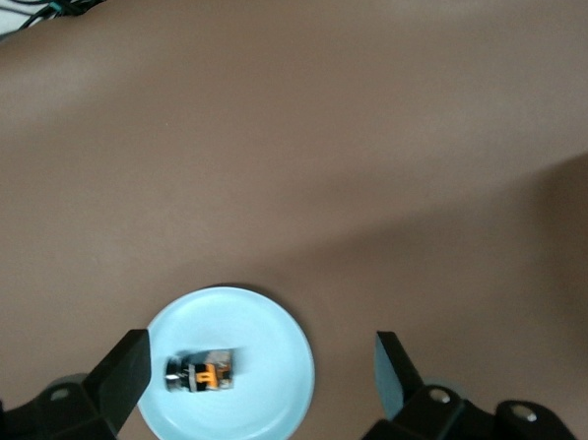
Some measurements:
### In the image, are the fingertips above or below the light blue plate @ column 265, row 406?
above

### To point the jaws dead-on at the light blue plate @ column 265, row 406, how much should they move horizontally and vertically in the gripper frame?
1in left, 7in down

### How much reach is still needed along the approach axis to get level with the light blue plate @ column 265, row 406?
9in

